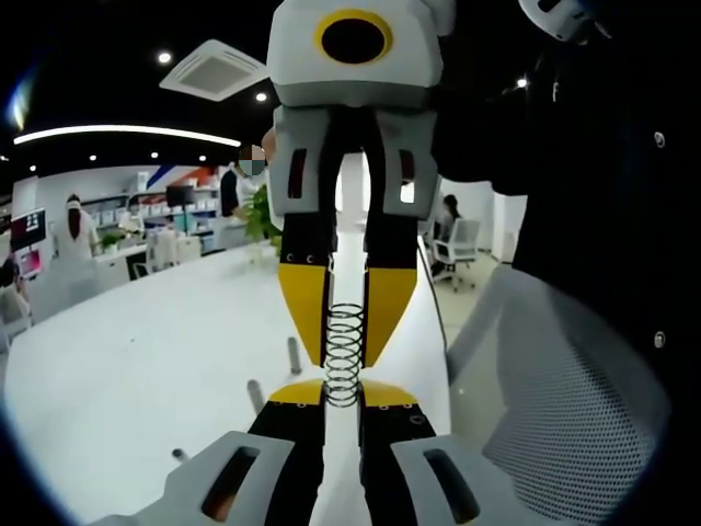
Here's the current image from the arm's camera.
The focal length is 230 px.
Estimate depth: point <163, 248>. (Unit: millimeters) Tell me briefly. 2126 mm, roughly.
Estimate depth: point <262, 308>. (Unit: millimeters) Tell me briefly. 528 mm, roughly.
Estimate depth: point <509, 244>. (Unit: millimeters) Tell me briefly. 3578 mm, roughly.
Estimate depth: point <364, 403>. (Unit: millimeters) Tell me briefly. 82 mm, roughly.
